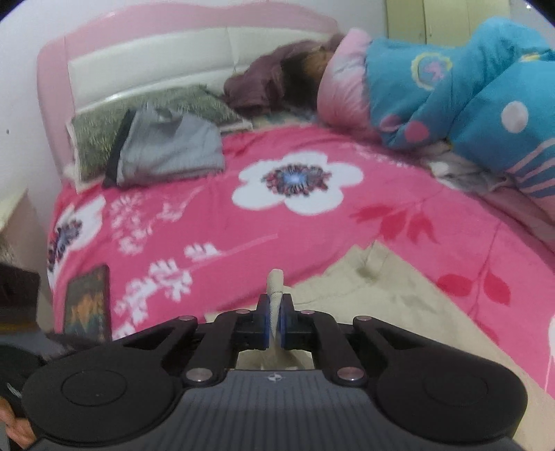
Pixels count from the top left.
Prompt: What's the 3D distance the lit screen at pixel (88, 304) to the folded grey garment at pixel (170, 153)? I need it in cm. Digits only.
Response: 38.3

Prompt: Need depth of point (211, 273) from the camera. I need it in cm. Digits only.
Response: 28.9

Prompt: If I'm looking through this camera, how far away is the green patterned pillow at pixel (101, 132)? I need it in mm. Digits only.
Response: 515

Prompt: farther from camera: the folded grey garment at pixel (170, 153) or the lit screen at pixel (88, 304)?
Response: folded grey garment

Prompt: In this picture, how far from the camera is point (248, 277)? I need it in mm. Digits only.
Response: 282

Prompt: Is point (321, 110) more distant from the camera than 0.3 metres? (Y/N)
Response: Y

